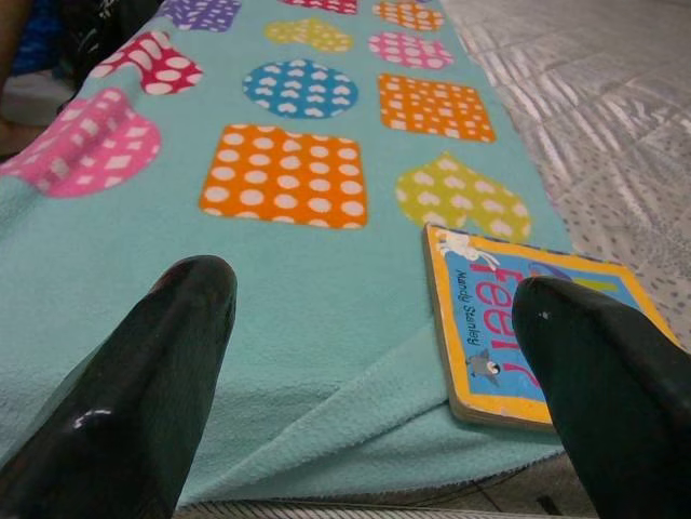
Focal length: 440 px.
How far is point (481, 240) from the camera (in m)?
0.37
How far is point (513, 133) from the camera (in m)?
0.53
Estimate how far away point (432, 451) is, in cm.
24.9
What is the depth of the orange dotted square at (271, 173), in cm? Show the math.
Physical size ≈ 13.6 cm
Edges: (211, 167), (363, 184)
Apparent size = √((363 − 211)² + (184 − 167)²) = 153 px
Depth = focal length × physical size / apparent size = 440 × 13.6 / 153 = 39.1 cm
